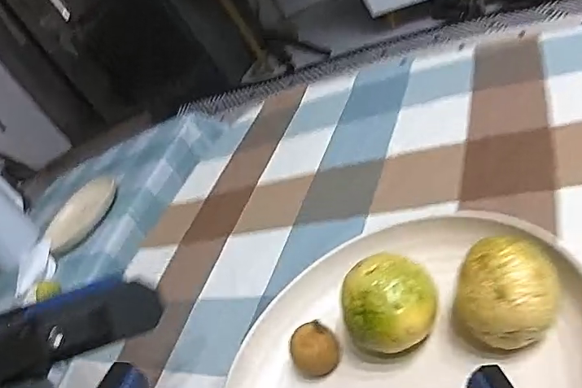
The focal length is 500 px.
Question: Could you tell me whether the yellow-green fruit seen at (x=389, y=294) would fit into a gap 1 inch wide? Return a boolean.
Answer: false

